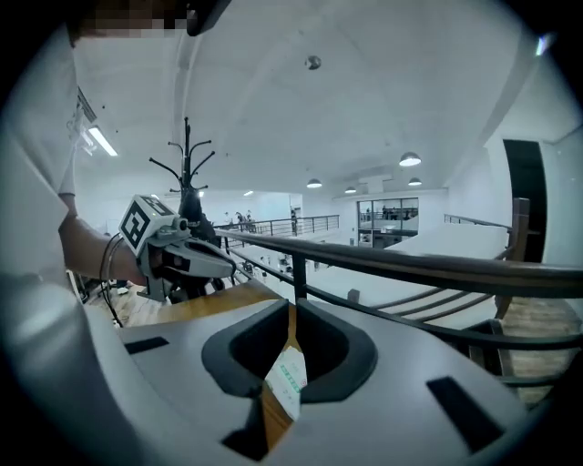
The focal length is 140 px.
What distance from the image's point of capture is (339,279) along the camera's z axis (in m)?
2.29

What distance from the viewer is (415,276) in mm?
285

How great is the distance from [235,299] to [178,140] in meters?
4.22

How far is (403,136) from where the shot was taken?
2.87 meters

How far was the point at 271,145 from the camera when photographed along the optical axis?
148.47 inches

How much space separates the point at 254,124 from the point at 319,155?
2443mm

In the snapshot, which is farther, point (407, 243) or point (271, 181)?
point (271, 181)

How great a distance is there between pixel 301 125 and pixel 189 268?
3973 millimetres

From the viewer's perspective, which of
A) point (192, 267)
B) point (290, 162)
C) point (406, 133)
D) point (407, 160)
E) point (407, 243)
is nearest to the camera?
point (192, 267)

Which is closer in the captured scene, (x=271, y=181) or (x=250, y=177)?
(x=250, y=177)

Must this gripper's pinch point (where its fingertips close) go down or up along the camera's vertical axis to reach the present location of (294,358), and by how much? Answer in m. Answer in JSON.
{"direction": "down", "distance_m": 0.285}

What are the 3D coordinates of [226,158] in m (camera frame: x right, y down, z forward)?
(-2.056, -2.276, 3.761)

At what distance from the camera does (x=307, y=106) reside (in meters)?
2.37

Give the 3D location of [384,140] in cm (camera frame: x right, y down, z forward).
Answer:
(277.8, -275.4, 324.8)

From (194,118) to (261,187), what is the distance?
3.17m

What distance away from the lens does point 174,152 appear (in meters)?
2.85

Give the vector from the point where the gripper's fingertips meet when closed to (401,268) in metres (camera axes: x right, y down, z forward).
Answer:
(0.302, 0.048, 0.206)

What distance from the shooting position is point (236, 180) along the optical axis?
449.9cm

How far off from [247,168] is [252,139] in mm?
1134

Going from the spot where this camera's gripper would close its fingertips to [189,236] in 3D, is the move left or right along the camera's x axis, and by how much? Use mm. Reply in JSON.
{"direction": "left", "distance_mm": 188}

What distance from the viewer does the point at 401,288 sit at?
4.795ft

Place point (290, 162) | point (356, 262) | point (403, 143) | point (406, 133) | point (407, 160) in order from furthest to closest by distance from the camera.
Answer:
point (290, 162)
point (403, 143)
point (406, 133)
point (407, 160)
point (356, 262)

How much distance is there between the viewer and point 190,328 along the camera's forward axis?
48 millimetres

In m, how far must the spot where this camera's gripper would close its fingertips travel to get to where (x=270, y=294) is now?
0.68

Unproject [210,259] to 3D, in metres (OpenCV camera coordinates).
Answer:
(-0.118, 0.040, 0.180)

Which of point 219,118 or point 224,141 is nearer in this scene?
point 219,118

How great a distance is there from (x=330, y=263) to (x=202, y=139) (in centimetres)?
448.4
